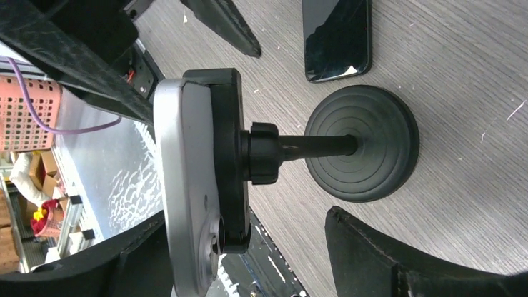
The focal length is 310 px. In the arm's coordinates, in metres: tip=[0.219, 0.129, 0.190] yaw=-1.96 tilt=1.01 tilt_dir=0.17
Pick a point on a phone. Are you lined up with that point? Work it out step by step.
Phone: pixel (337, 32)
Where the gripper would land if it went straight down: (252, 212)
Offset right in the image ~ -0.043 m (measured in the arm's xy plane; from this camera angle, the point appears right of the landing spot)
Offset up in the image ~ 0.145 m
Image right, in the arm's axes = (cos(yaw), sin(yaw)) = (cos(-1.96), sin(-1.96)) = (-0.379, -0.925)
Image up, in the arm's axes = (-sin(yaw), cos(yaw)) = (0.925, -0.379)
Move = offset right * image right + offset up * image up = -0.043 * (-0.379, -0.925) + 0.145 * (0.925, -0.379) = (0.150, -0.015) m
New position = tip + move = (0.219, 0.129) + (0.150, -0.015) = (0.369, 0.114) m
Distance to move = sqrt(0.150**2 + (-0.015)**2) = 0.151 m
Lined up (within 0.02 m)? 0.151 >= 0.02, so no
